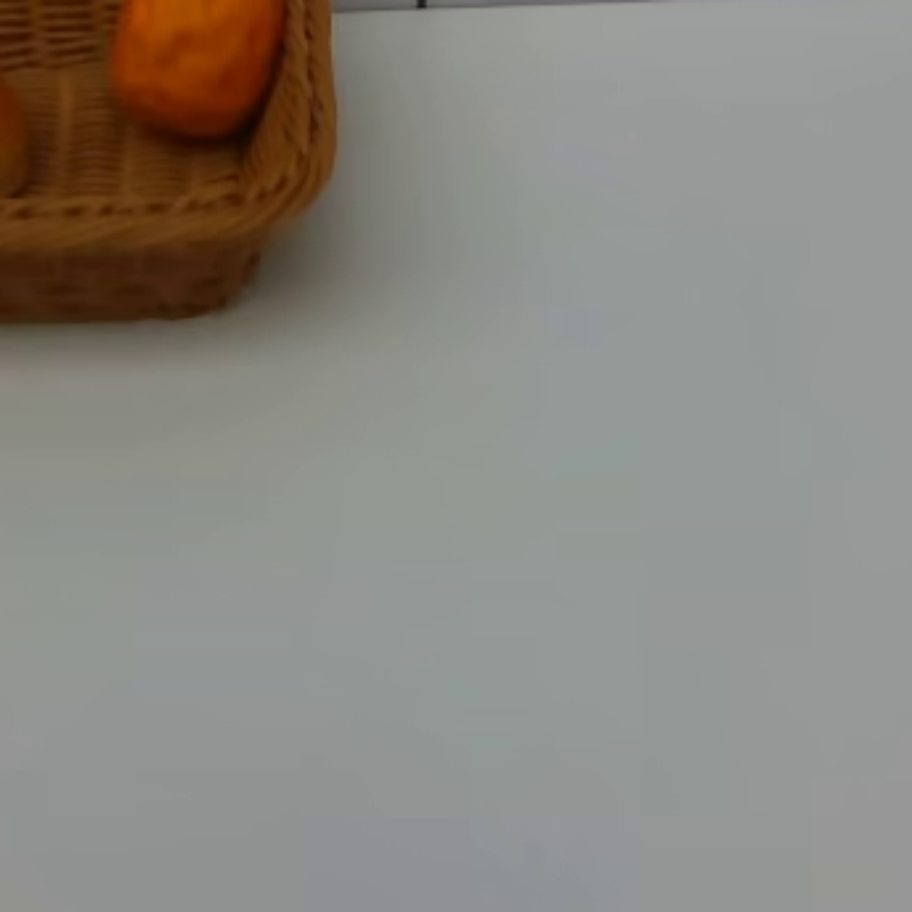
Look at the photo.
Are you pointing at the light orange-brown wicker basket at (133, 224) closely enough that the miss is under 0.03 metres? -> no
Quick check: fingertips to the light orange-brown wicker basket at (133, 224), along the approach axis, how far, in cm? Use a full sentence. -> The approach depth from the fingertips to the light orange-brown wicker basket at (133, 224) is about 37.1 centimetres.
